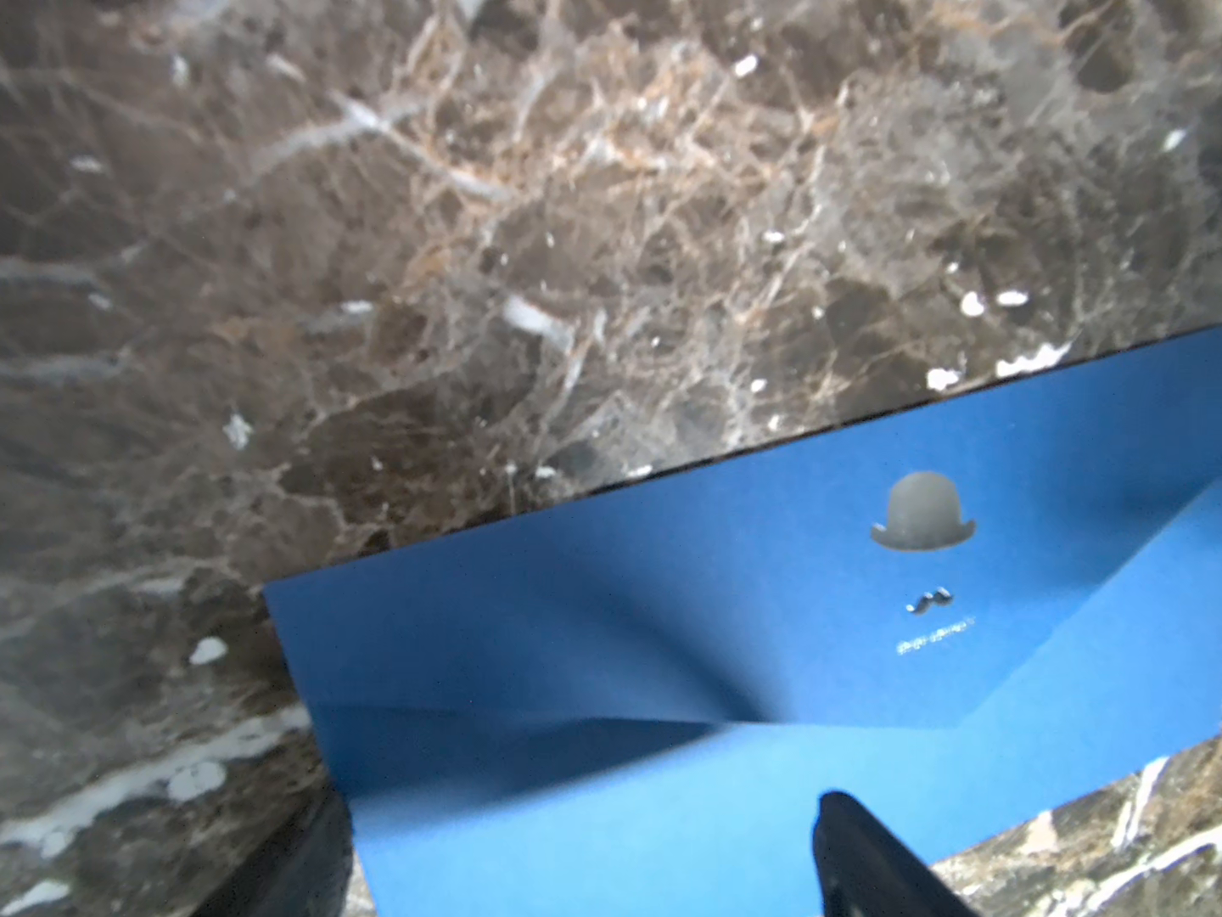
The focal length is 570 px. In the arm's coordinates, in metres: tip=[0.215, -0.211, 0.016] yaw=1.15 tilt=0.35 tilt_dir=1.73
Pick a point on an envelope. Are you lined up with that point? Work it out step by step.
Envelope: at (738, 663)
Where the gripper would land: (553, 778)
Offset right in the picture ≈ 0.037 m
Offset up in the picture ≈ 0.016 m
Picture right, in the arm's axes = (cos(yaw), sin(yaw)) = (cos(1.15), sin(1.15)) = (0.408, 0.913)
Picture up, in the arm's axes = (-sin(yaw), cos(yaw)) = (-0.913, 0.408)
Move = offset right × picture right + offset up × picture up = 0.037 × (0.408, 0.913) + 0.016 × (-0.913, 0.408) = (0.000, 0.040) m
Target = tip + move = (0.215, -0.211) + (0.000, 0.040) = (0.215, -0.171) m
Distance to move = √(0.000² + 0.040²) = 0.040 m
Lined up (within 0.02 m)? 0.040 ≥ 0.02, so no
